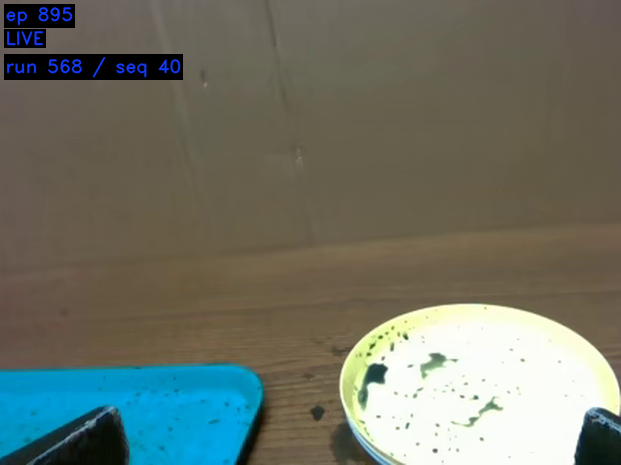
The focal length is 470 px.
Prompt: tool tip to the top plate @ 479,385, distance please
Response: About 276 mm.

